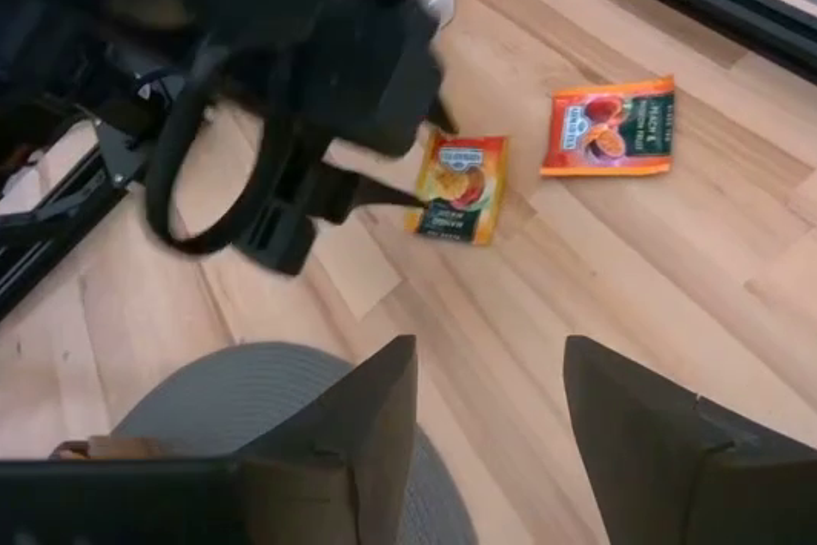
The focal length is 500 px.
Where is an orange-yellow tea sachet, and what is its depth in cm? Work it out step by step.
Location: (611, 120)
Opposite edges: (552, 126), (671, 126)
Size in the image = 671 - 552 = 119 px
Actual size ≈ 7.2 cm
Distance from the camera = focal length * actual size / size in the image = 500 * 7.2 / 119 = 30.3 cm
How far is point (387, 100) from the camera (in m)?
0.184
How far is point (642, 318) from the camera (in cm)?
26.8
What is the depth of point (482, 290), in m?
0.312
